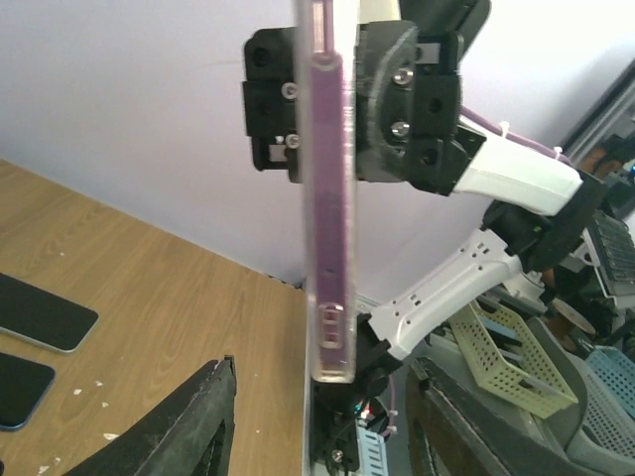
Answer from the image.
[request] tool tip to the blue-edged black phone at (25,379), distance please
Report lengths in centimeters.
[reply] 42.8 cm
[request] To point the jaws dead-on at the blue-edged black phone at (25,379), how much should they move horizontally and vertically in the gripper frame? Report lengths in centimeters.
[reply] 29.4 cm to the left and 22.0 cm down
